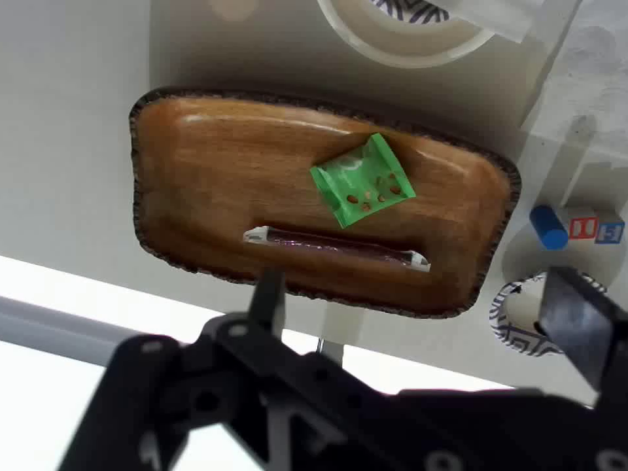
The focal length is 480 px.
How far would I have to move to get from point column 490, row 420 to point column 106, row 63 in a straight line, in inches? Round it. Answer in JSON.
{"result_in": 24}

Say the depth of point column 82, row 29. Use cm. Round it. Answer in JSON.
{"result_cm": 57}

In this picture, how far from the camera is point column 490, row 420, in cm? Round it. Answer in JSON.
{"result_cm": 9}

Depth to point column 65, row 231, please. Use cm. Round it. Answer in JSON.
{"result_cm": 72}

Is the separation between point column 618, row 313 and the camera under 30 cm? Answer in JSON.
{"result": true}

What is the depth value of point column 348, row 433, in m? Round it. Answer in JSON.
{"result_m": 0.08}

